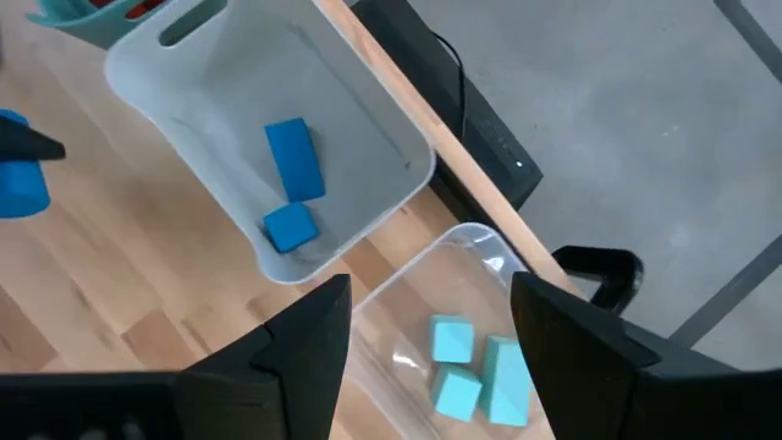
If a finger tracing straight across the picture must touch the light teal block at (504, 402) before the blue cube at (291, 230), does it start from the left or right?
Right.
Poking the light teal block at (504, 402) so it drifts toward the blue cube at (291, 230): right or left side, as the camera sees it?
Right.
